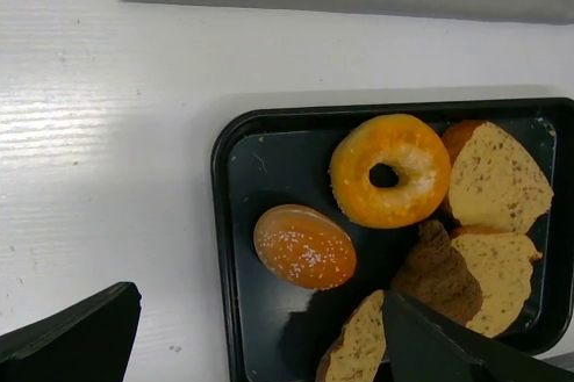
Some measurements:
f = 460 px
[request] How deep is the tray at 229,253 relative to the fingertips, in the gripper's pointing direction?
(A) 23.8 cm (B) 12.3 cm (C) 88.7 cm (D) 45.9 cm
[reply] B
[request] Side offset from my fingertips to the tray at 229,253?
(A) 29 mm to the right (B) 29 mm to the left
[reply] B
